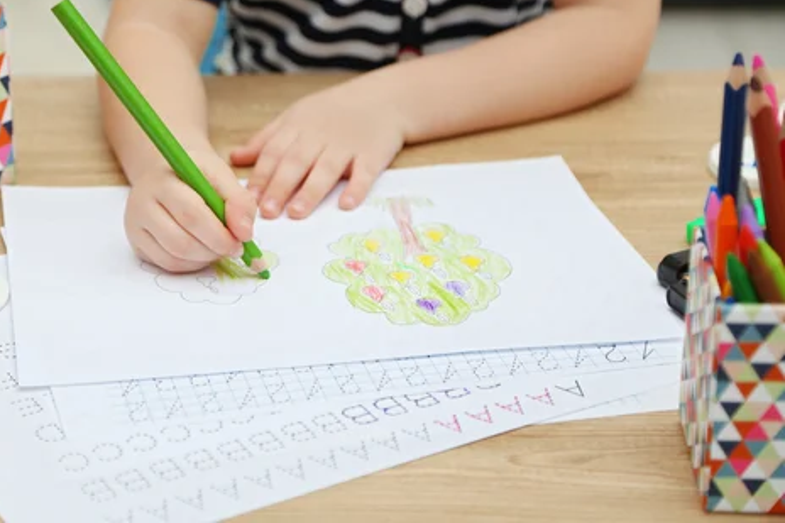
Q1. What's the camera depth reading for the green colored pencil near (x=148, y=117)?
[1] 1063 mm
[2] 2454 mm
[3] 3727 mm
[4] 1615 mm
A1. 1

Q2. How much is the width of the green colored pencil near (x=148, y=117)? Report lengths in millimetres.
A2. 9 mm

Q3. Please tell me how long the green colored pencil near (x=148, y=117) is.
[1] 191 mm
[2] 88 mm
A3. 1

